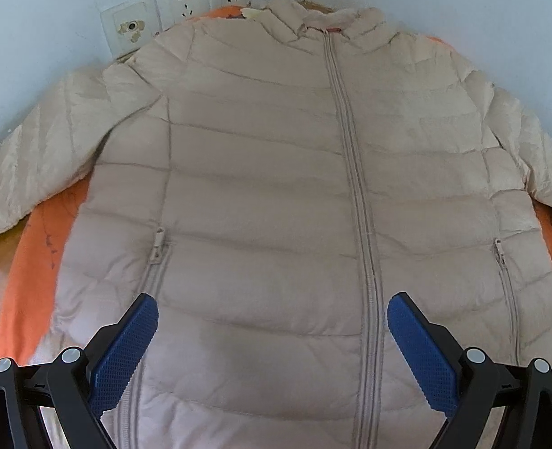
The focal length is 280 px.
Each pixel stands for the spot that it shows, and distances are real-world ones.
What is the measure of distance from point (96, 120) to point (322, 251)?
0.733 ft

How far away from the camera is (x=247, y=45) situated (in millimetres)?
274

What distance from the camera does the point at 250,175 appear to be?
19.5 cm

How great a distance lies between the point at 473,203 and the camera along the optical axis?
19.1 cm

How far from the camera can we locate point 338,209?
0.605 feet

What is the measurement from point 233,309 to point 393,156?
171 mm

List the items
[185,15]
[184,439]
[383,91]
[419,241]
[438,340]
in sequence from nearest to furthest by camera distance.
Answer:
[438,340], [184,439], [419,241], [383,91], [185,15]

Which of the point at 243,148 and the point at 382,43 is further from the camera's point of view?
the point at 382,43

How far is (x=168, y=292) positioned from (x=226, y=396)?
0.222 ft

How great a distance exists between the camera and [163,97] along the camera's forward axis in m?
0.23

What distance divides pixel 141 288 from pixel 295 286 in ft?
0.30

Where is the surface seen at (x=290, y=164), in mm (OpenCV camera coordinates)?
(11, -44, 202)

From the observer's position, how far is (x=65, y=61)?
259 mm

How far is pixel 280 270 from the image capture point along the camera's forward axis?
0.529 feet

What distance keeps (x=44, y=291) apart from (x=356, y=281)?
234mm

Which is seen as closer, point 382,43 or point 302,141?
point 302,141

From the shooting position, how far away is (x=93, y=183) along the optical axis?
0.19 metres

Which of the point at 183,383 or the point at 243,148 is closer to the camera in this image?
the point at 183,383

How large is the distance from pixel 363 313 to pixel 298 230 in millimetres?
66

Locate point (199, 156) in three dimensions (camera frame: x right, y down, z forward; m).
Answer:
(-0.057, -0.051, 0.200)

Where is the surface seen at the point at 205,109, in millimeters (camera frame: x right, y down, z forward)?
(-62, -101, 224)

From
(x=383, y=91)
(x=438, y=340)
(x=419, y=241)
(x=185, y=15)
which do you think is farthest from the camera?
(x=185, y=15)

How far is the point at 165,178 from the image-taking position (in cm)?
19.1
